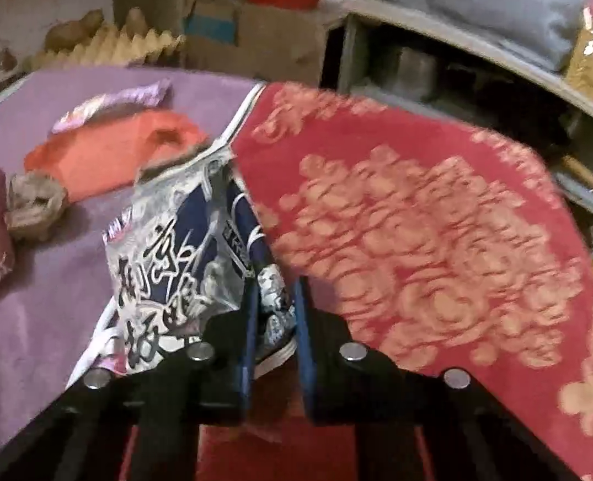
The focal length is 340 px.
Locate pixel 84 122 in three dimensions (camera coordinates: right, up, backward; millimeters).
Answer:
(-174, 93, -227)

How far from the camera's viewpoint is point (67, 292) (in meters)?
0.16

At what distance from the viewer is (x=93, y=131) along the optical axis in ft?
0.74

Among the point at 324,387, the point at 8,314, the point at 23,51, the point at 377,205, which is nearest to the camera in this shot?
the point at 324,387

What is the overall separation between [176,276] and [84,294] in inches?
3.00

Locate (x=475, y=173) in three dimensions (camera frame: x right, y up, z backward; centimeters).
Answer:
(16.8, 5.7, -28.1)

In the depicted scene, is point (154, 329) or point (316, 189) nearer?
point (154, 329)

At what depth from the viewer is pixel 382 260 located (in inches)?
8.02

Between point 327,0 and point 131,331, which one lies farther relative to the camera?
point 327,0

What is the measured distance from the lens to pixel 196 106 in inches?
11.48

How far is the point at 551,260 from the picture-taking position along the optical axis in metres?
0.21

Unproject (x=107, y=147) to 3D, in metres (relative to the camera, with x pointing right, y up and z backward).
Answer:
(-0.144, 0.068, -0.223)

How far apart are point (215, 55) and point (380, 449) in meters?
0.74

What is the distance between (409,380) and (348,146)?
0.772ft

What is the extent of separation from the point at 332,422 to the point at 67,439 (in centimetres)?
5.8

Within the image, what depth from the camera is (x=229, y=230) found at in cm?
13.1

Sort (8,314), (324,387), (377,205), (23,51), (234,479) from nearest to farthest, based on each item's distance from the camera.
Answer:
(324,387) < (234,479) < (8,314) < (377,205) < (23,51)

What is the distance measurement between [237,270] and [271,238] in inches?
3.19

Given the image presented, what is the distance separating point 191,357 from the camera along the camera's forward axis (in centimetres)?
7.7

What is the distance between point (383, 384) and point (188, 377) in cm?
4.4

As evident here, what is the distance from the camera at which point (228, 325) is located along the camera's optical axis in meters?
0.09

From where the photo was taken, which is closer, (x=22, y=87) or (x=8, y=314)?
(x=8, y=314)

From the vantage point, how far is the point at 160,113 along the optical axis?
238 mm
